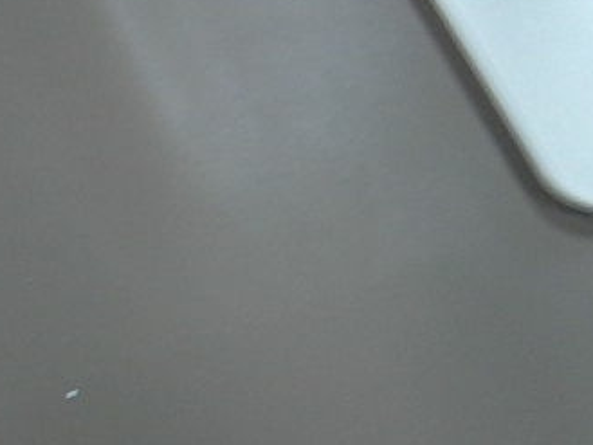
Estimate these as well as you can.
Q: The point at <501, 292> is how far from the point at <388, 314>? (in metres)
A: My estimate is 0.061 m.
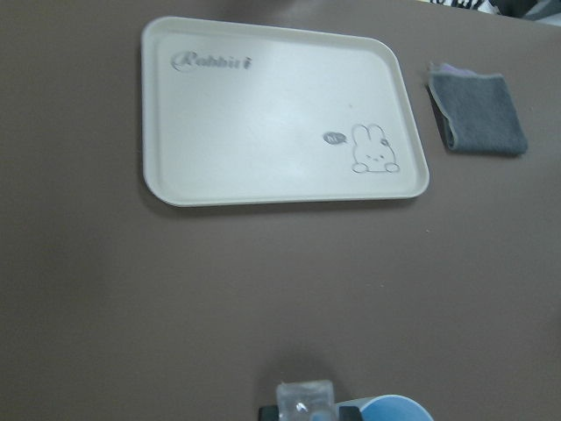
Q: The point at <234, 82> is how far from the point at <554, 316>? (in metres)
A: My estimate is 0.443 m.
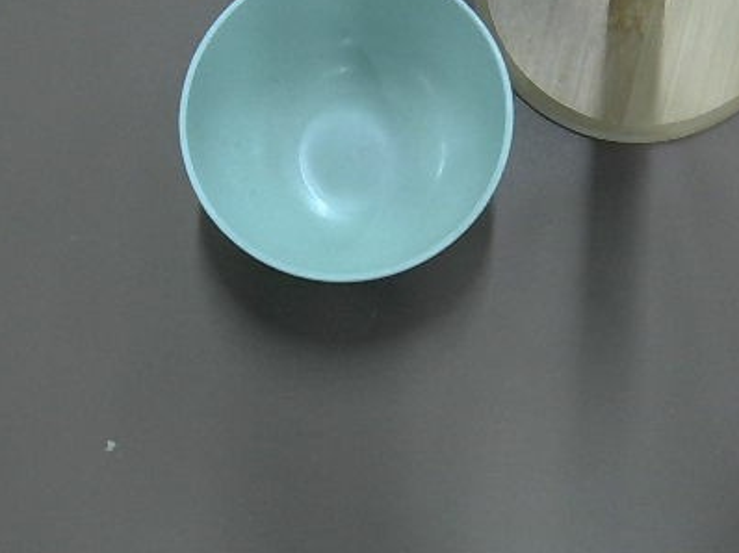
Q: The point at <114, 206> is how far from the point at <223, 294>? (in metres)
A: My estimate is 0.067 m.
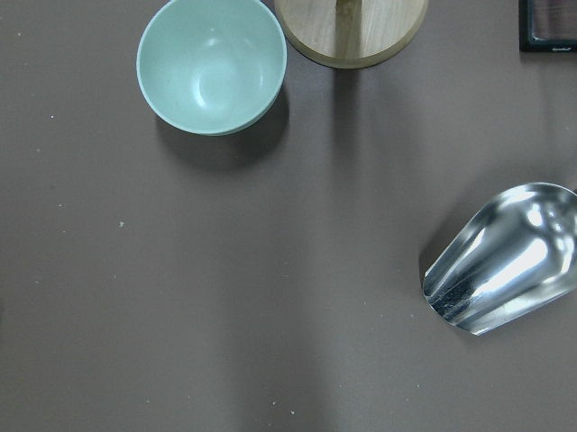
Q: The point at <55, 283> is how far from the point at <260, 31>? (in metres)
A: My estimate is 0.318 m.
